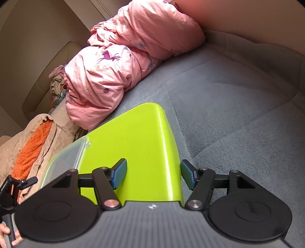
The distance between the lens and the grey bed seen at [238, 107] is 269 millimeters.
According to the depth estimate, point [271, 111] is 211 millimeters from the camera.
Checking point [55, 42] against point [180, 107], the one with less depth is point [180, 107].
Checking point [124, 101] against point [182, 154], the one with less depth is point [182, 154].
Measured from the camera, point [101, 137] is 221 millimeters away.
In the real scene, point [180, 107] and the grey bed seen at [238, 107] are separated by 168 millimeters, point to point.
